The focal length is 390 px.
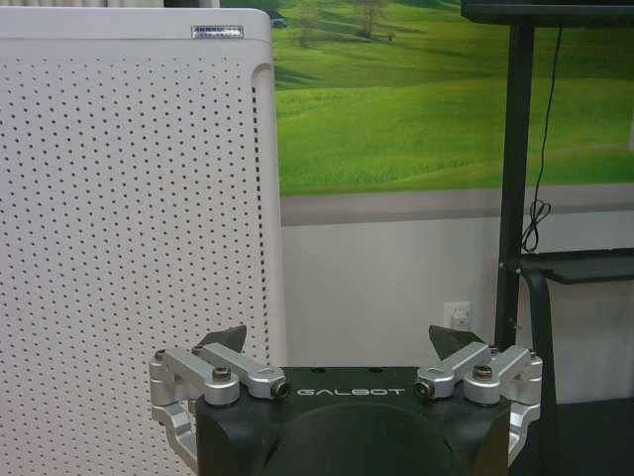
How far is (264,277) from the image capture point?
597 millimetres

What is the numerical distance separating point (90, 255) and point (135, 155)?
16.1 centimetres

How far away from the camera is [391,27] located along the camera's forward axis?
1033 millimetres

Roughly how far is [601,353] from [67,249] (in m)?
1.50

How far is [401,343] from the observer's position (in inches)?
47.06

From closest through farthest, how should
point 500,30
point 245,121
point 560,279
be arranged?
1. point 245,121
2. point 560,279
3. point 500,30

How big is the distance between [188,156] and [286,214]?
55.4 cm

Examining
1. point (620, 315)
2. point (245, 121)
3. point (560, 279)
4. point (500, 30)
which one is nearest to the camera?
point (245, 121)

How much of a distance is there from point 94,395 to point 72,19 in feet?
1.77

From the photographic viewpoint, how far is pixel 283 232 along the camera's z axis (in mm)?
1105

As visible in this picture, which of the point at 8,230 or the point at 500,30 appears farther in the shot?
the point at 500,30

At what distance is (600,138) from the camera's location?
112.8cm

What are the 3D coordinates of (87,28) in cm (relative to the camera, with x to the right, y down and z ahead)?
(-30.7, -28.6, 51.4)

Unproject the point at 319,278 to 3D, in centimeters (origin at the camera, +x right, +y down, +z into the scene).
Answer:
(0.4, 10.1, 114.0)

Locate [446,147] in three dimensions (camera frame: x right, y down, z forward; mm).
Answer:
(362, -272, 1100)

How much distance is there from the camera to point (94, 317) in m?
0.58

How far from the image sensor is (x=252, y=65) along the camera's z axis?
54.0 cm

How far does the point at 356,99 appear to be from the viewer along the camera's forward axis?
3.475ft

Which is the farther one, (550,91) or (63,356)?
(550,91)

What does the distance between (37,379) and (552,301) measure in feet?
4.30

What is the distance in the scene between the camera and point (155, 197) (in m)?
0.56

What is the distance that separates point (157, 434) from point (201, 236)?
331 millimetres

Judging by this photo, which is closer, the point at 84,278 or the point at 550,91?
the point at 84,278
